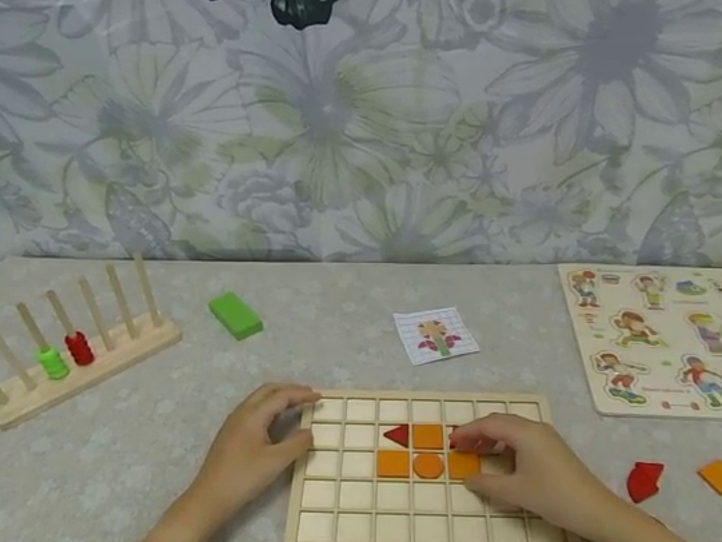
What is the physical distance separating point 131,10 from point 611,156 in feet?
1.54

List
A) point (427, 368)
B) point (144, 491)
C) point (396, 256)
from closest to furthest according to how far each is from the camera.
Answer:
point (144, 491) → point (427, 368) → point (396, 256)

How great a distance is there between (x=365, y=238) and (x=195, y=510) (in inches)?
14.73

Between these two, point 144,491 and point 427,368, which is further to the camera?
point 427,368

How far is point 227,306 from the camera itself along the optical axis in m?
0.66

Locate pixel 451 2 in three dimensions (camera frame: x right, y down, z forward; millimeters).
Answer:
(76, -251, 535)

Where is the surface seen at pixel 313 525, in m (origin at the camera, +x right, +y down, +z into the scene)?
(-0.036, 0.216, 0.491)

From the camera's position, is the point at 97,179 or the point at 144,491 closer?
the point at 144,491

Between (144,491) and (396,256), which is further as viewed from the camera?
(396,256)

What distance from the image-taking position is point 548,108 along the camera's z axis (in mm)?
592

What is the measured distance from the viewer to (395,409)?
577 millimetres

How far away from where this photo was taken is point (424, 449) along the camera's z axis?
1.772ft

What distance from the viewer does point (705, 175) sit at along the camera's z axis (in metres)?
0.64

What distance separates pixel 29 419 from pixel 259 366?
20.4cm

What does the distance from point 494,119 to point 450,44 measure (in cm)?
9.3

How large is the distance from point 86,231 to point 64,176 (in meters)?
0.09

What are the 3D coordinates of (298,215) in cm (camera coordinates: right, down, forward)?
(-7.0, -7.0, 72.0)

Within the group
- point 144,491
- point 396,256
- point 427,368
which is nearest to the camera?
point 144,491

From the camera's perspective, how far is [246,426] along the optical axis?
20.04 inches

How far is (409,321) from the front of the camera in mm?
660

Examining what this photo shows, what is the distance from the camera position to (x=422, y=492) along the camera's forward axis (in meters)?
0.51

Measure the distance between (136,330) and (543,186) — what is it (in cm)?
44.0

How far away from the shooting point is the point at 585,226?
0.70 meters
